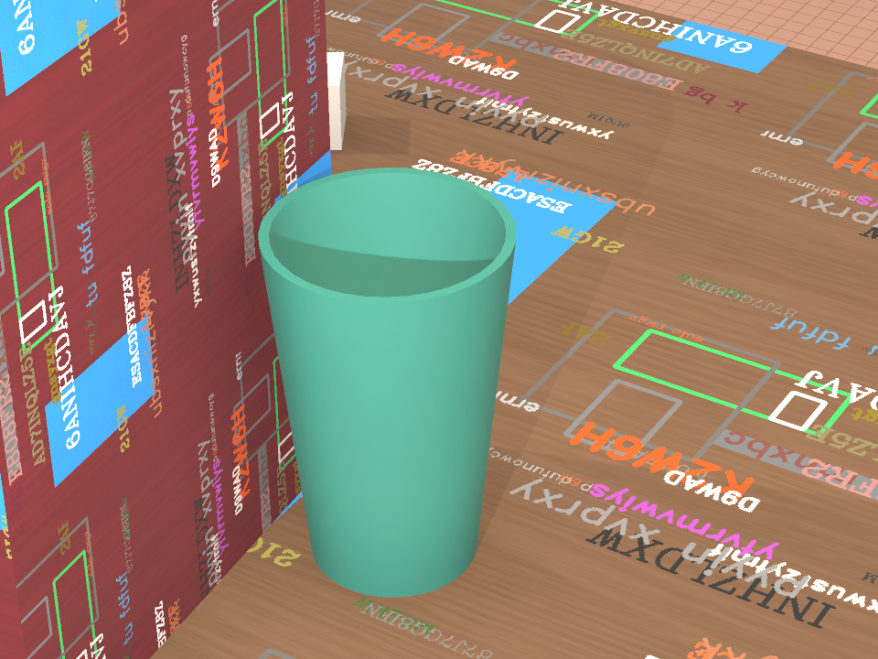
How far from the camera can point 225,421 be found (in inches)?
26.73

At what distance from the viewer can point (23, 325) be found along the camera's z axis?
0.569 meters

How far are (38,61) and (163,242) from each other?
0.086m

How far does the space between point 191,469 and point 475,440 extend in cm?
8.2

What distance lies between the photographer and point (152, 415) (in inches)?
25.14

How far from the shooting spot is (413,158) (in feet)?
3.002

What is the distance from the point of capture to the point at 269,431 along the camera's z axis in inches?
27.82

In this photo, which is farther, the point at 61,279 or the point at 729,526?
the point at 729,526

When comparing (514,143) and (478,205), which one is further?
(514,143)

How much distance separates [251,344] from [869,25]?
1.850 metres

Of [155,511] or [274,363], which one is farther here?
[274,363]

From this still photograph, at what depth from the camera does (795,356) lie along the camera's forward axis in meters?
0.800

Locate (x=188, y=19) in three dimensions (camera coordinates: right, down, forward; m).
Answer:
(-0.065, -0.080, 0.603)

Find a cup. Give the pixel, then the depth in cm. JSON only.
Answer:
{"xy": [390, 366], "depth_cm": 63.9}

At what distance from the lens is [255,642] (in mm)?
680

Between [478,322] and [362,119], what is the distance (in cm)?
31.3

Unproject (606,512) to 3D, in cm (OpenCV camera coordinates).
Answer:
(5.2, 5.7, 73.0)

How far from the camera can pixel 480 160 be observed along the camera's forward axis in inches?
35.96
